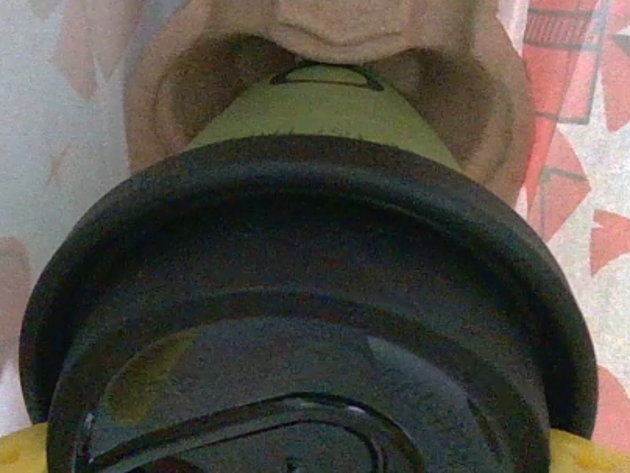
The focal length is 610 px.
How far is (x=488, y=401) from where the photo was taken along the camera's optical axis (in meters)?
0.067

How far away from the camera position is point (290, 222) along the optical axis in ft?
0.226

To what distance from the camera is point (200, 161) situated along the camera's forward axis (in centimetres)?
7.0

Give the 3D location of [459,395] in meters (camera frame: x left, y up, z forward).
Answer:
(-0.016, -0.017, 0.067)

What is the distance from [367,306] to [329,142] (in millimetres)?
21

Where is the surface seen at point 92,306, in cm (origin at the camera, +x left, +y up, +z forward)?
(2.7, -0.8, 7.2)

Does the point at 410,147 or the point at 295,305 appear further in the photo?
the point at 410,147

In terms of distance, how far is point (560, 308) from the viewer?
0.076 m

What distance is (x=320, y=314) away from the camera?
6.2cm

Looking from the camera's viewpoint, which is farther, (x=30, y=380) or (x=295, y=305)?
(x=30, y=380)

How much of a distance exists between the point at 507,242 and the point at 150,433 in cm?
4.9

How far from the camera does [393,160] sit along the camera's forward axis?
0.072 meters

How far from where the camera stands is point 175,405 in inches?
2.83

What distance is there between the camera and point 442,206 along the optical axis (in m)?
0.070

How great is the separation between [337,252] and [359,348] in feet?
0.035

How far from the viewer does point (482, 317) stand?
2.72 inches

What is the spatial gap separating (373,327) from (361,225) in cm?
1.3

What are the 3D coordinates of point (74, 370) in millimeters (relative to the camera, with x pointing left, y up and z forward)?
(27, -15, 67)

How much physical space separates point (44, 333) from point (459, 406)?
2.09 inches

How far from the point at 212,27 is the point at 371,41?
3.9 centimetres
